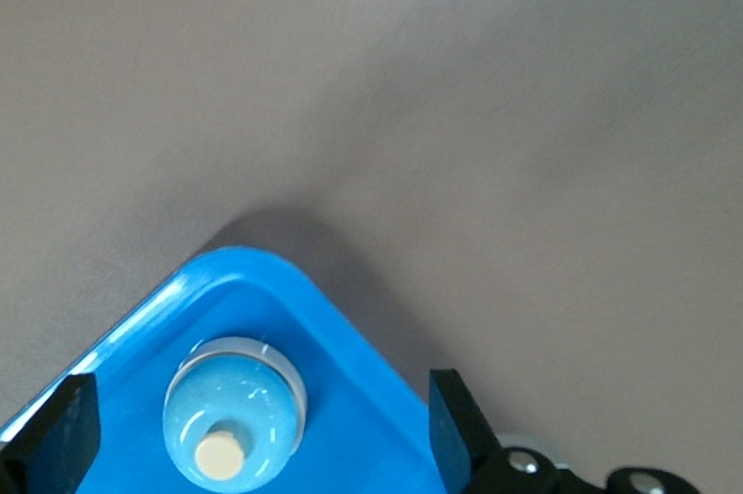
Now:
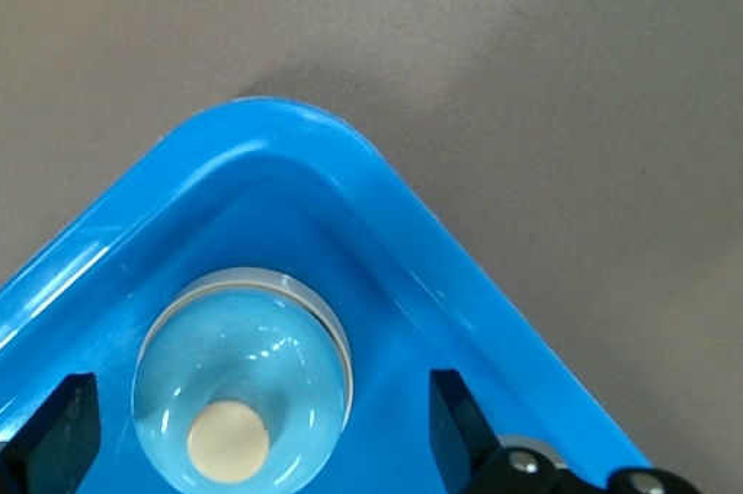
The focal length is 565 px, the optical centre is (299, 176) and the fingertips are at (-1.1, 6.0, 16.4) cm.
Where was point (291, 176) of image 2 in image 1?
[263, 288]
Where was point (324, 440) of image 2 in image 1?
[283, 450]
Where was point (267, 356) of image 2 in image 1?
[246, 400]
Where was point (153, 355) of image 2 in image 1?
[175, 397]
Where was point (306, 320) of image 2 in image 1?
[272, 377]
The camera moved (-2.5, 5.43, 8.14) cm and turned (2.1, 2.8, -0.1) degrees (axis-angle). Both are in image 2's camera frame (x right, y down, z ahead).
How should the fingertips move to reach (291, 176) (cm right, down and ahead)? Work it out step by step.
In image 1: (263, 288)
Lens distortion: small
With the camera's turn undone = (263, 288) rotated by (-2.1, -2.8, 0.1) degrees = (235, 310)
Parallax in y = 310 - 176 = 134 px
Pixels from centre = 310 - 176 = 134 px
Depth = (focal length × move down - pixels from centre × move ahead) / parallax = (565 × 5.43 - 134 × 8.14) / 134 = (3067.95 - 1090.76) / 134 = 1977.19 / 134 = 14.8 cm
Right of the camera = (x - centre x) × depth / focal length = (291 - 299) × 14.8 / 565 = -0.2 cm
Down from the camera = (y - centre y) × depth / focal length = (176 - 176) × 14.8 / 565 = 0.0 cm
Offset = (right, down, depth) - fingertips = (-0.2, 0.0, 14.8) - (-1.1, 6.0, 16.4) = (0.9, -6.0, -1.6) cm
Between the fingers? no
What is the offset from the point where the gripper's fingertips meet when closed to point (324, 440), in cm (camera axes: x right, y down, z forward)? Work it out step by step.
In image 1: (283, 450)
Lens distortion: small
With the camera's turn undone = (283, 450) rotated by (-2.1, -2.8, 0.1) degrees = (254, 477)
Parallax in x = 254 - 324 = -70 px
Pixels from centre = 254 - 299 = -45 px
Depth = (focal length × move right - pixels from centre × move ahead) / parallax = (565 × (-2.5) - (-45) × 8.14) / (-70) = (-1412.5 - (-366.3)) / (-70) = -1046.2 / (-70) = 14.9 cm
Right of the camera = (x - centre x) × depth / focal length = (324 - 299) × 14.9 / 565 = 0.7 cm
Down from the camera = (y - centre y) × depth / focal length = (440 - 176) × 14.9 / 565 = 7.0 cm
Offset = (right, down, depth) - fingertips = (0.7, 7.0, 14.9) - (-1.1, 6.0, 16.4) = (1.8, 1.0, -1.5) cm
Between the fingers? yes
